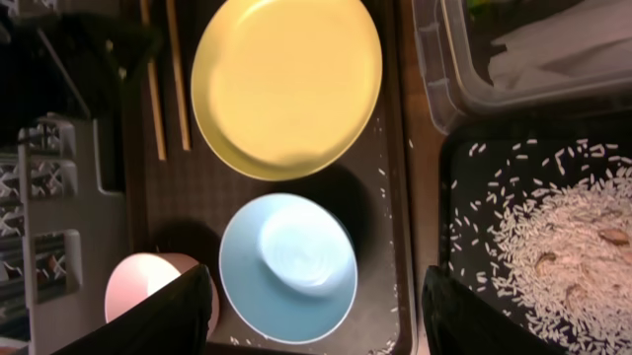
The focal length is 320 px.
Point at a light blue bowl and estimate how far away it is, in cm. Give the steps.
Location: (292, 304)
Opposite edges: (220, 268), (356, 268)
Span in pixels = 356 − 220 = 136 px
True span ≈ 11.9 cm
Depth = focal length × true span ÷ span in pixels = 320 × 11.9 ÷ 136 = 28.0 cm
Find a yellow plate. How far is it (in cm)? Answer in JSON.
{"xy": [286, 80], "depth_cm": 29.6}
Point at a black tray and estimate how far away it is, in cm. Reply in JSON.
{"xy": [188, 192], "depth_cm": 34.1}
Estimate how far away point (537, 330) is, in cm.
23.4
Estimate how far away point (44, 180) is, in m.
0.301
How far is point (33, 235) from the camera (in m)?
0.288
